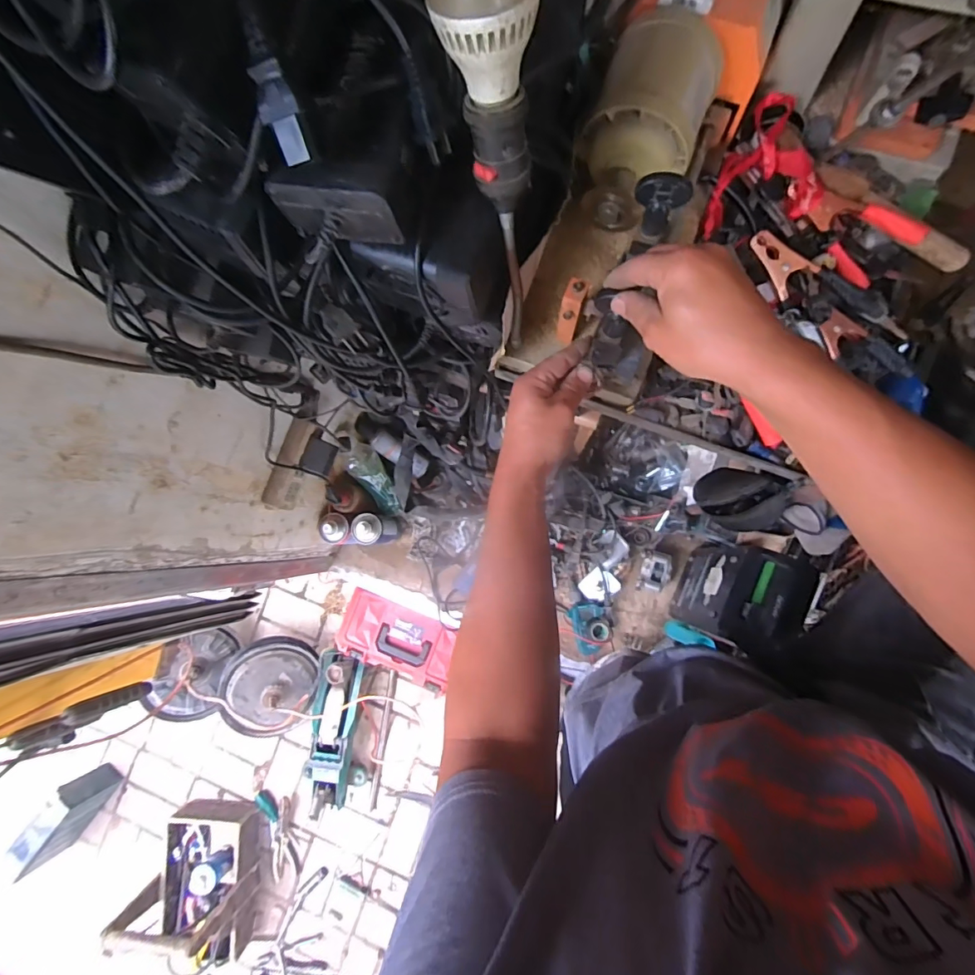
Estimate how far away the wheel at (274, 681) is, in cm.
130.8
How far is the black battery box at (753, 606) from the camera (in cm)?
84.9
